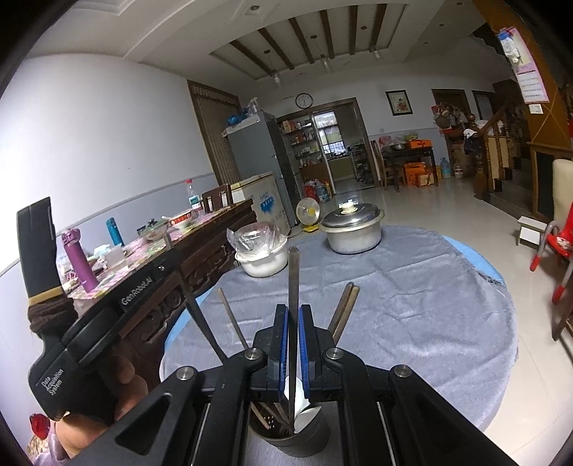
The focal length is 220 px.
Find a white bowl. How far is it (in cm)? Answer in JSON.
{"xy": [263, 260], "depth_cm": 66.9}
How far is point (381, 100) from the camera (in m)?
3.567
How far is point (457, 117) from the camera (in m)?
3.154
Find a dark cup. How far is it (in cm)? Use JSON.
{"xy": [300, 437], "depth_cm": 16.3}
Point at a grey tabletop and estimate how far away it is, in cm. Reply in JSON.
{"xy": [411, 293], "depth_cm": 42.3}
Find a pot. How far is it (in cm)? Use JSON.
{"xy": [352, 229], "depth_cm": 61.7}
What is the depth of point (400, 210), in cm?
264.9
